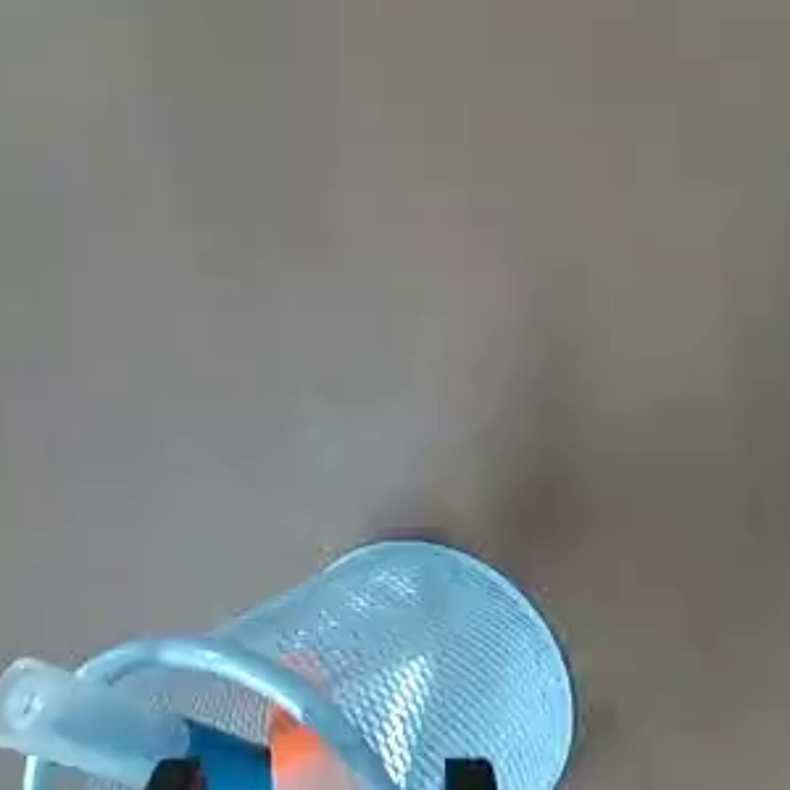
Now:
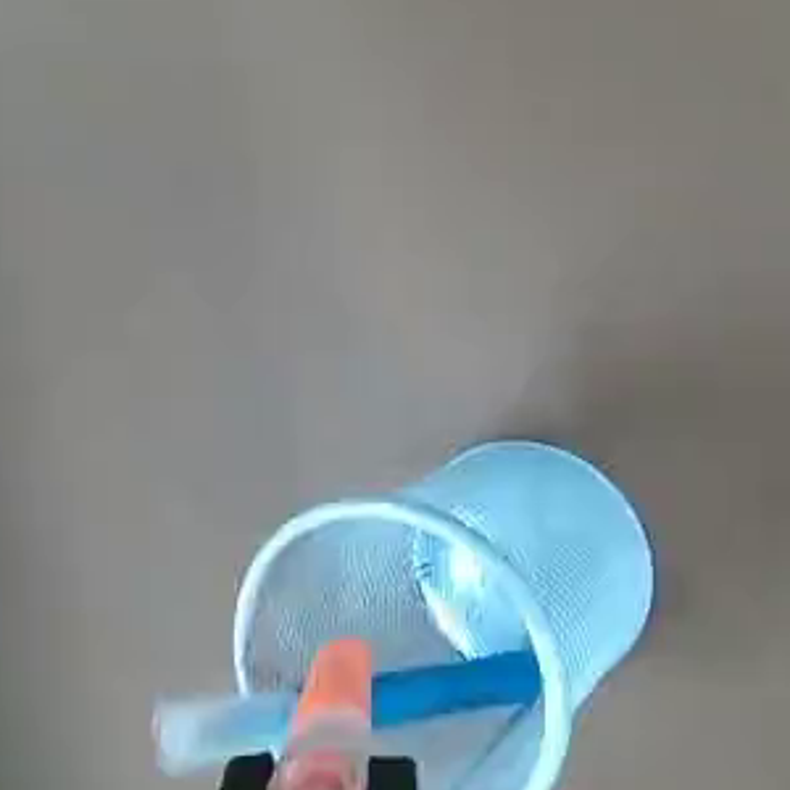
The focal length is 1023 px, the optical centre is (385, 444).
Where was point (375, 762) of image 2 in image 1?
on the gripper
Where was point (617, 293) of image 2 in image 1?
[519, 361]
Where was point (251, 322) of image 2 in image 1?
[96, 395]
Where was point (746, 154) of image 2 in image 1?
[670, 188]
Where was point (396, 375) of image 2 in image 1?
[262, 459]
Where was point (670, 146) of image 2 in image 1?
[578, 180]
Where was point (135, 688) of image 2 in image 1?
out of view
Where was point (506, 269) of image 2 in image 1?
[388, 332]
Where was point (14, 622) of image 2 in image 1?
out of view
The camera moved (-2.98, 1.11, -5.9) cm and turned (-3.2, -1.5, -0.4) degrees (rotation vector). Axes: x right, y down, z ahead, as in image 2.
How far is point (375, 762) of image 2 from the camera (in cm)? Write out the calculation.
Same point in image 1: it moves with the camera, so can't triangulate
Estimated depth ≈ 14.4 cm
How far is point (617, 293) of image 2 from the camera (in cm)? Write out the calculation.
Same point in image 1: (519, 361)
Lens distortion: small
Without the rotation = (519, 361) rotated by (3.2, 1.5, 0.4) degrees = (548, 304)
Disparity in x = 548 - 617 = -69 px
Pixels from centre = 548 - 385 = 163 px
Depth = (focal length × move right - pixels from centre × move ahead) / disparity = (1023 × (-2.98) - 163 × (-5.9)) / (-69) = (-3048.54 - (-961.7)) / (-69) = -2086.84 / (-69) = 30.2 cm
